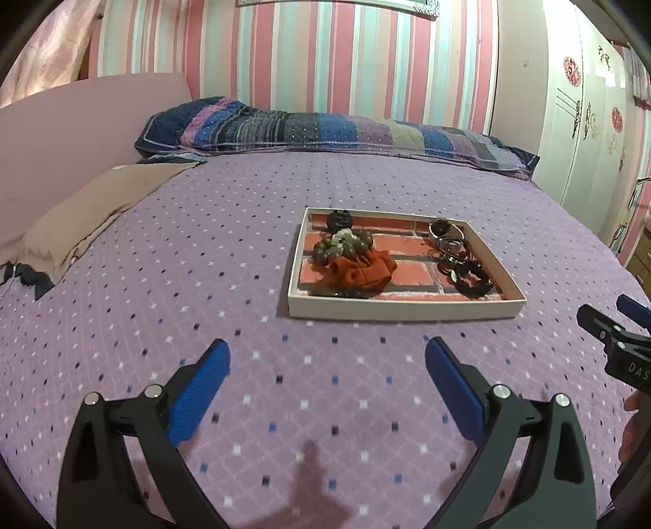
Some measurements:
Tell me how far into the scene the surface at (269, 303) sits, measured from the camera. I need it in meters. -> 0.305
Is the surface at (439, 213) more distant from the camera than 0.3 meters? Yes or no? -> Yes
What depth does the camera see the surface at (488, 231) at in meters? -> 0.510
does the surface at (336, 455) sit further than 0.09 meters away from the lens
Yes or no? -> Yes
